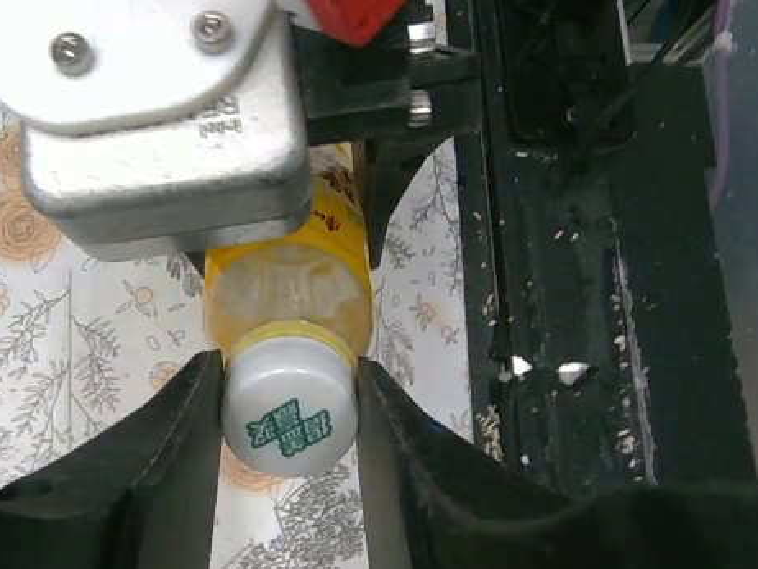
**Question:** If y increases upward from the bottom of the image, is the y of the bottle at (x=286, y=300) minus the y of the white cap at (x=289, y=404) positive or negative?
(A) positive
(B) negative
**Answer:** (A)

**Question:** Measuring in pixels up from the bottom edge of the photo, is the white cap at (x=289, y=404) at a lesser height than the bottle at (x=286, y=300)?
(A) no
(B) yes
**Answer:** (B)

